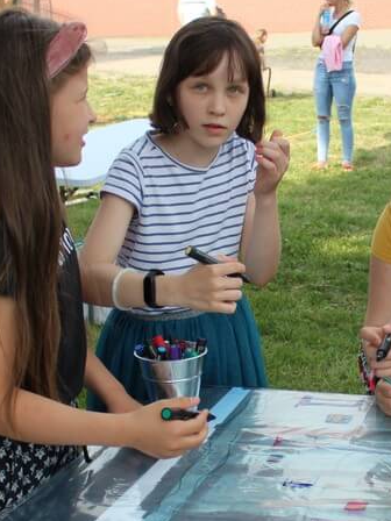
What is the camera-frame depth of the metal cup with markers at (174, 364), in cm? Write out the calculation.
Edge pixels: (133, 352), (207, 352)
Actual size across the view ≈ 12.3 cm
Size in pixels = 207 - 133 = 74 px
Focal length ≈ 1050 px
Distance = focal length * actual size / size in pixels = 1050 * 12.3 / 74 = 174.5 cm
